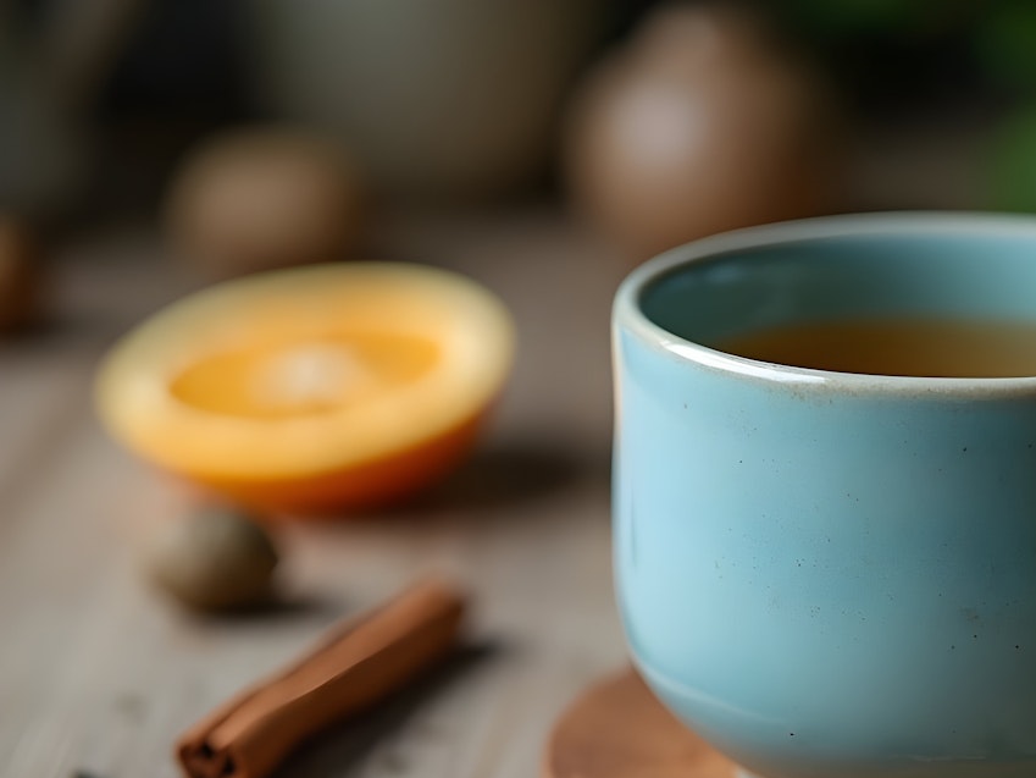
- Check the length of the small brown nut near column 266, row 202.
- 4.4 cm
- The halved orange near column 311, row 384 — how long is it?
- 7.4 cm
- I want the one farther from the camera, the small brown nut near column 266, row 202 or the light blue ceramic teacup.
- the small brown nut
